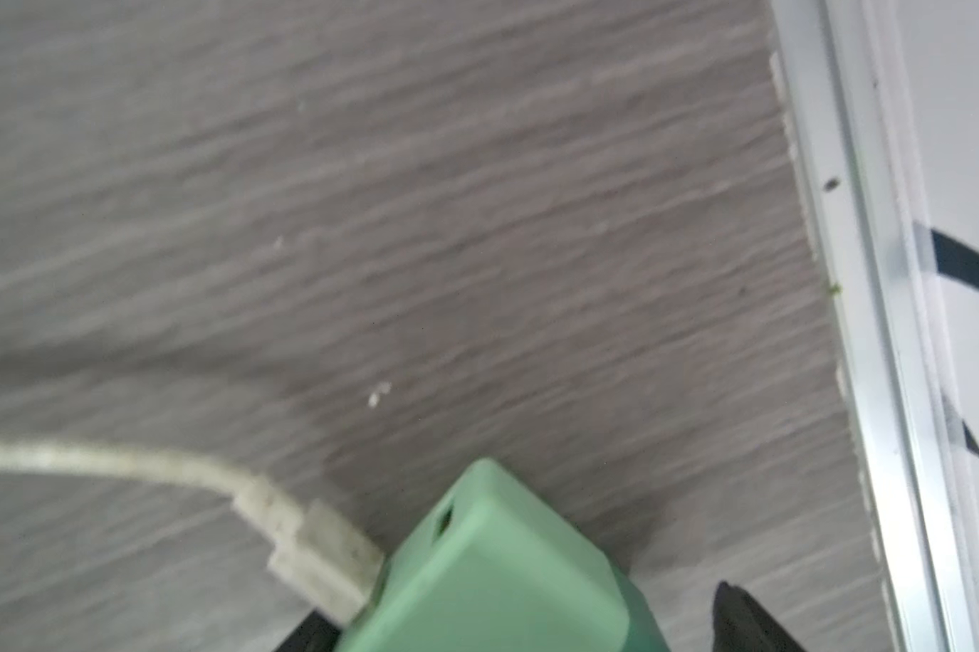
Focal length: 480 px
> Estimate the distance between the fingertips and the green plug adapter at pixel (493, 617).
0.024 meters
